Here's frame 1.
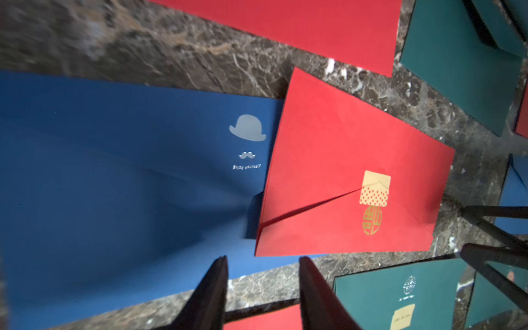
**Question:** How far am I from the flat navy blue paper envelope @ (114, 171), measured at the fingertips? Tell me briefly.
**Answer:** About 8.4 centimetres.

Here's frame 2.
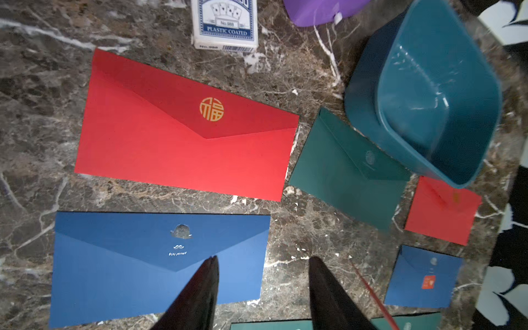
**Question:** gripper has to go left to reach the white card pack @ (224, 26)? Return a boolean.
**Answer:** true

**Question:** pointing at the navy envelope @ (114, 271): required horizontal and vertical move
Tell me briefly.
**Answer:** Go 15.2 centimetres to the left and 9.7 centimetres down.

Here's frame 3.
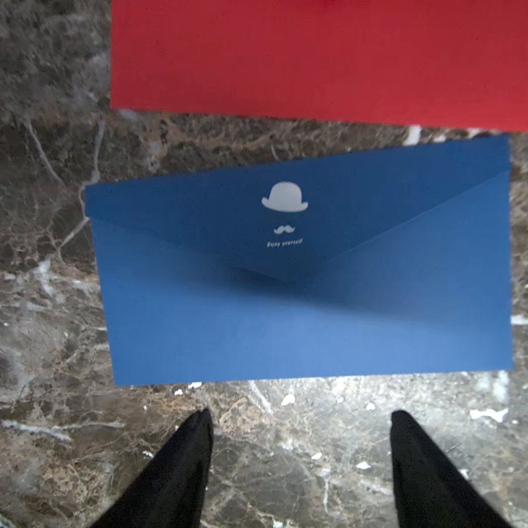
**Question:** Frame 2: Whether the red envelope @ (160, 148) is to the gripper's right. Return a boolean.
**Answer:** false

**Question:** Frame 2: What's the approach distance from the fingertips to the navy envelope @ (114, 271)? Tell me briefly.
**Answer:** Approx. 6.2 centimetres.

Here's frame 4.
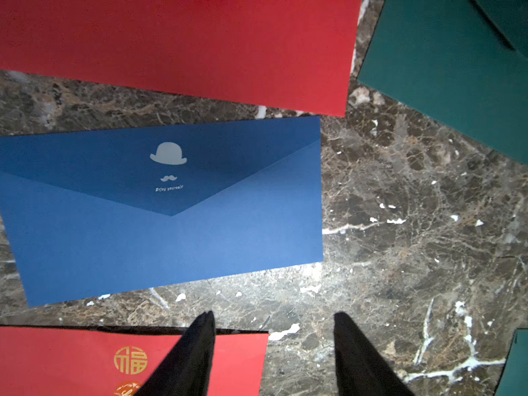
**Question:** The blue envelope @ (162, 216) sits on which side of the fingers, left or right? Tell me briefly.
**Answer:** Should be left.

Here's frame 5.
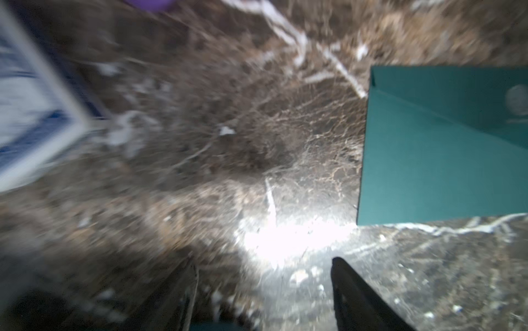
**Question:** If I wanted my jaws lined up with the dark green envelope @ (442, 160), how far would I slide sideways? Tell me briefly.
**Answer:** I'd say 14.1 centimetres to the right.

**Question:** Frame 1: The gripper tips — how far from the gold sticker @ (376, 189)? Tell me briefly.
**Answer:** I'd put it at 12.3 centimetres.

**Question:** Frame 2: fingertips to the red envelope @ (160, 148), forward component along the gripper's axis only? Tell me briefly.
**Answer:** The red envelope @ (160, 148) is 11.9 centimetres ahead.

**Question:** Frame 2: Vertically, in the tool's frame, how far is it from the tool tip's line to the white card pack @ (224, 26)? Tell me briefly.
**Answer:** Around 11.7 centimetres up, I think.

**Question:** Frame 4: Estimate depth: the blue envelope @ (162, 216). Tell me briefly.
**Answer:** About 16.4 centimetres from the camera.

